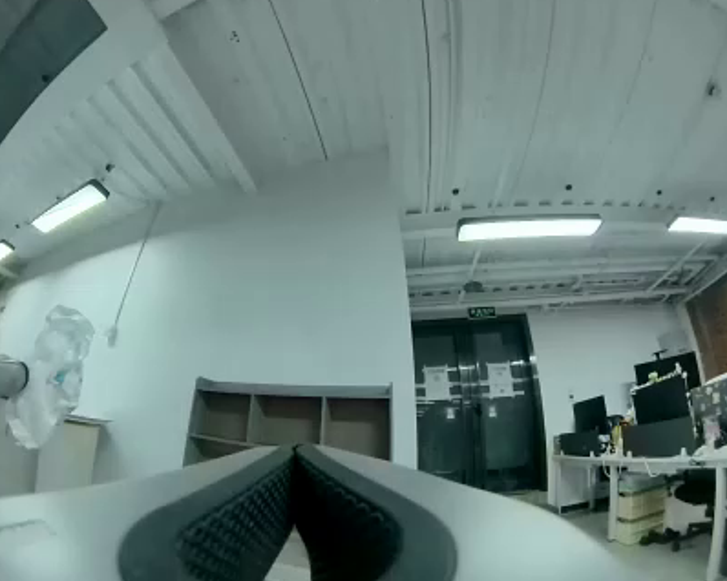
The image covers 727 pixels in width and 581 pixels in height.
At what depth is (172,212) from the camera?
1827 mm

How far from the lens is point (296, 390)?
1025 mm

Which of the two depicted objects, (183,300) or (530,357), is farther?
(530,357)

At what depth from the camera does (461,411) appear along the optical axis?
325.4 cm

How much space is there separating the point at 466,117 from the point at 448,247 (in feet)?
4.132

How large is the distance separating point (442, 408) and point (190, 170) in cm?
363.9

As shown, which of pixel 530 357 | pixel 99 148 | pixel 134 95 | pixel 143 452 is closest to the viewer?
pixel 143 452

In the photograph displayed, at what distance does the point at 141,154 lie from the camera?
4.966 feet

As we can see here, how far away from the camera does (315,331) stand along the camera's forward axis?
1213 millimetres

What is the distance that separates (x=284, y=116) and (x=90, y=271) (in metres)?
2.098

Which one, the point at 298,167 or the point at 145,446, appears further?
the point at 298,167

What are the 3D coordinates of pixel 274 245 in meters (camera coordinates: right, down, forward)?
(-0.488, -0.259, 1.492)

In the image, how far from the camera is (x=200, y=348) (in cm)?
122.9

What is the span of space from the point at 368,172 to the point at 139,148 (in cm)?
162.0

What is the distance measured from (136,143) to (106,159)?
34.2 cm

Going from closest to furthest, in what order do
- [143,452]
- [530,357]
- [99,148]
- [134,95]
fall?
[143,452] < [134,95] < [99,148] < [530,357]

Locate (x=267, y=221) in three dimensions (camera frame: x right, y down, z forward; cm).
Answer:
(-56.7, -42.7, 159.6)

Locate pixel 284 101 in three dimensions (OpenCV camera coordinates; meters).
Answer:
(-0.414, -1.127, 1.438)

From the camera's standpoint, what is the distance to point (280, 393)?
3.189 ft

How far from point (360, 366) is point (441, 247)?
1.879m

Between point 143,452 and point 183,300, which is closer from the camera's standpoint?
point 143,452

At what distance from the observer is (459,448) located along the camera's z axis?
303.4 cm

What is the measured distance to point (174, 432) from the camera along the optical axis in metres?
1.018
